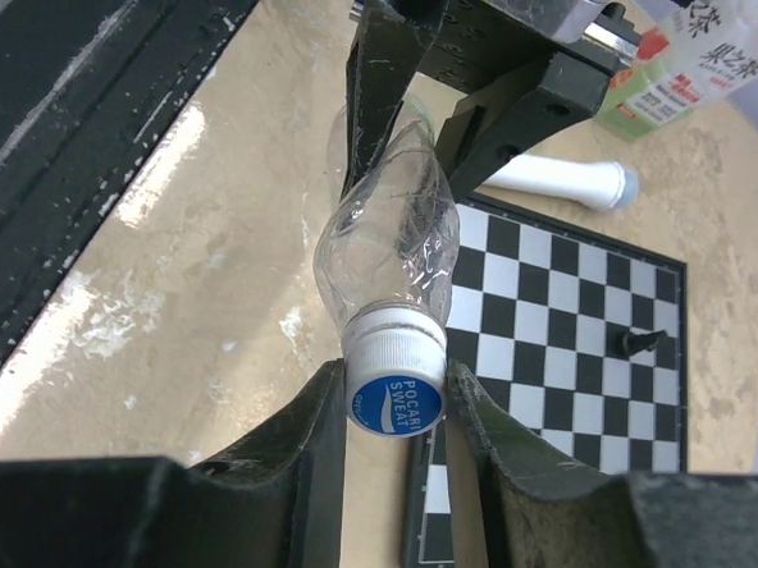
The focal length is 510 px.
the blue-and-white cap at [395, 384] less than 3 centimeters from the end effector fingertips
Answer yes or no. yes
